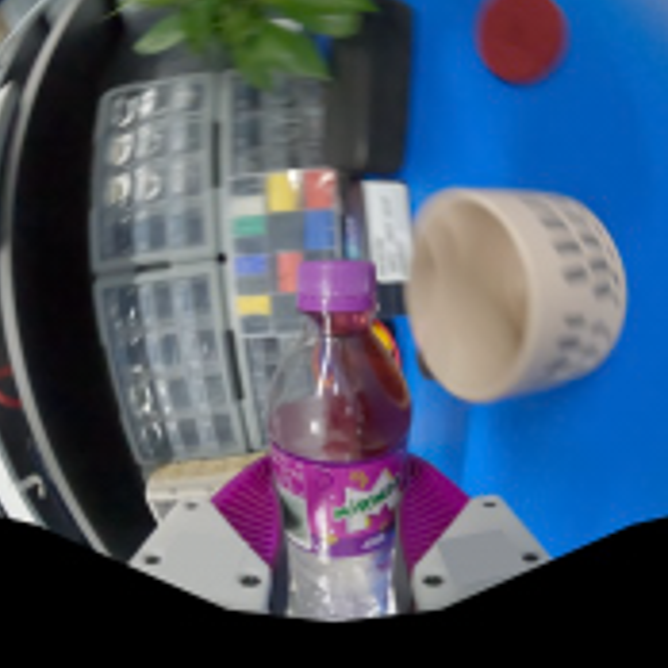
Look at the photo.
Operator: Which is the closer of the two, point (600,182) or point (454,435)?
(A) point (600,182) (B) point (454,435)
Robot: A
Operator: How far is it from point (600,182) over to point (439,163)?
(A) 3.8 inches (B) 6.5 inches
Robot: B
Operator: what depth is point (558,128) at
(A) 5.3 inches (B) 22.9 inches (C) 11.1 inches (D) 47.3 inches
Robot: A
